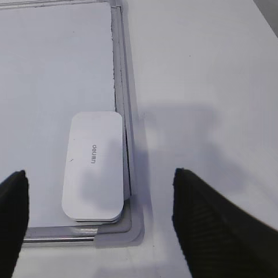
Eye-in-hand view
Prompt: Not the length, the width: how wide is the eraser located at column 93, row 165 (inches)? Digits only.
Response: 2.4

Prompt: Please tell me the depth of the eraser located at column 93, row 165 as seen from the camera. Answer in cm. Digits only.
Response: 29.9

